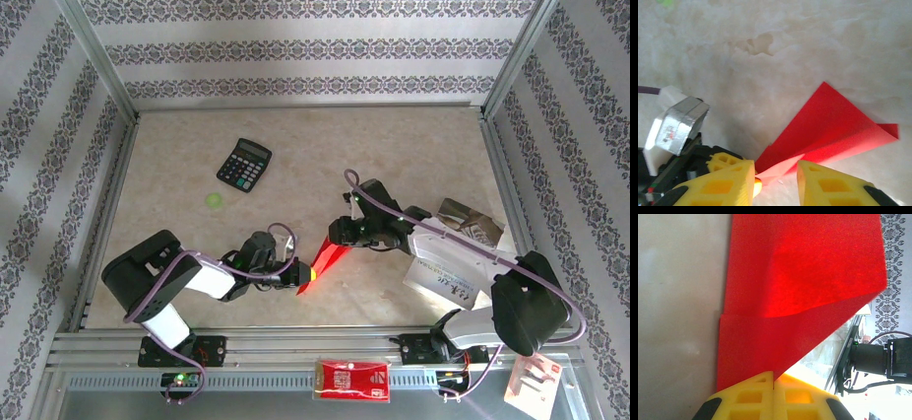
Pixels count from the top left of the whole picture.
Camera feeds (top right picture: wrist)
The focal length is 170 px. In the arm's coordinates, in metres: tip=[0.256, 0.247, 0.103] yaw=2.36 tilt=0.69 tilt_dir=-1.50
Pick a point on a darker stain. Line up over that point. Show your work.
Darker stain: at (760, 43)
Spot straight below the gripper: (823, 138)
Gap right in the image ≈ -0.077 m
Gap up in the image ≈ 0.111 m
Image right, in the arm's axes = (cos(yaw), sin(yaw)) = (cos(2.36), sin(2.36)) = (-0.710, 0.704)
Image up, in the arm's axes = (-sin(yaw), cos(yaw)) = (-0.704, -0.710)
Move = gap right × image right + gap up × image up = -0.077 × (-0.710, 0.704) + 0.111 × (-0.704, -0.710) = (-0.023, -0.133) m
Target = tip + move = (0.256, 0.247) + (-0.023, -0.133) = (0.233, 0.114) m
Length of the move = √((-0.023)² + (-0.133)²) = 0.135 m
Lined up already (within 0.02 m)? 0.135 ≥ 0.02, so no
